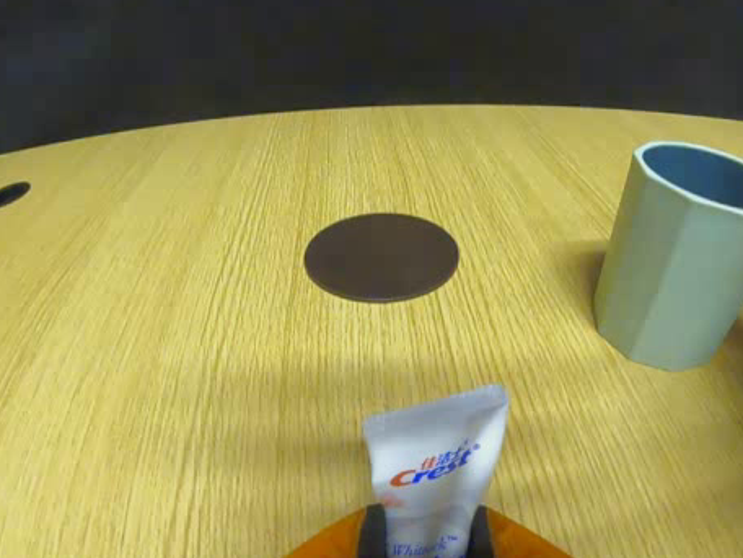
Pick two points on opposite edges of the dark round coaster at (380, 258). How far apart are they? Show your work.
True span ~ 9.3 cm
Edge pixels: (303, 257), (458, 257)
Span in pixels = 458 - 303 = 155 px
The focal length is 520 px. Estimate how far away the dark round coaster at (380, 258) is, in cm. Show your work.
Depth = focal length * true span / span in pixels = 520 * 9.3 / 155 = 31.2 cm
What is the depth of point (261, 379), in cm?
23.6
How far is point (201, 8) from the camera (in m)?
0.33
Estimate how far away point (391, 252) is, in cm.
31.4
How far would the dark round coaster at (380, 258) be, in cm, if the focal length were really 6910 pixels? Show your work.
Depth = focal length * true span / span in pixels = 6910 * 9.3 / 155 = 414.6 cm
